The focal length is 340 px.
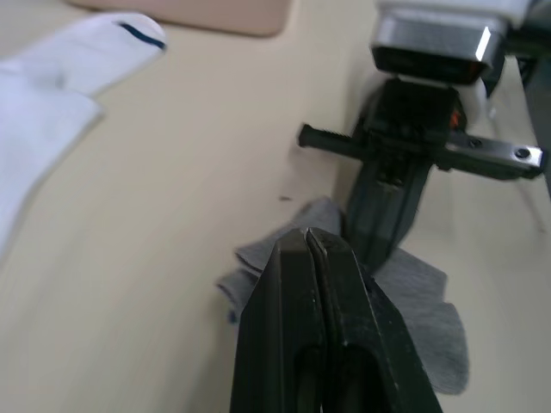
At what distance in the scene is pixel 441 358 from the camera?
0.136m

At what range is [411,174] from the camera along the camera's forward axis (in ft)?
0.507

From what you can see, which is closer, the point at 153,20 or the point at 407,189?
the point at 407,189

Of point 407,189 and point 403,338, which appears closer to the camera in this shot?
point 403,338

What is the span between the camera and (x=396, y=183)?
0.155m

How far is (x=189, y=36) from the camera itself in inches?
12.45

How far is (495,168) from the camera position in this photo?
146mm

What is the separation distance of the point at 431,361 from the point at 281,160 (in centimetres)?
13.8

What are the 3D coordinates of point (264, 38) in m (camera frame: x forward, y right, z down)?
(0.321, -0.012, -0.157)

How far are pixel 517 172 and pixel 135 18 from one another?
322 mm

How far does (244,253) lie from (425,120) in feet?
0.328

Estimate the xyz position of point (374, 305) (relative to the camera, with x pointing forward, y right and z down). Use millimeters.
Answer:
(64, 18, 19)

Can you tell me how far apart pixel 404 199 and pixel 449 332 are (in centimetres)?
5.9

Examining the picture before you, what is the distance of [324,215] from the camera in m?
0.173

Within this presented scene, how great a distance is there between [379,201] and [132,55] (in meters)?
0.252

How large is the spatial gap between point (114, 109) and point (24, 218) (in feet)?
0.326

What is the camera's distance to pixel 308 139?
0.641 ft

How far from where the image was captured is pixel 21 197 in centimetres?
19.5

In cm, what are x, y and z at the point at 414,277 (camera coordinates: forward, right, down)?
(16.4, 6.6, 3.5)

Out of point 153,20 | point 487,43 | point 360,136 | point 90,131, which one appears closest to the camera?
point 487,43

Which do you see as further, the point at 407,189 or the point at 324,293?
the point at 407,189

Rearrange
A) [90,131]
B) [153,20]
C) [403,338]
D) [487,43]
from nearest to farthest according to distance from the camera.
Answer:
[403,338], [487,43], [90,131], [153,20]

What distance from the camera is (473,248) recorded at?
187 millimetres
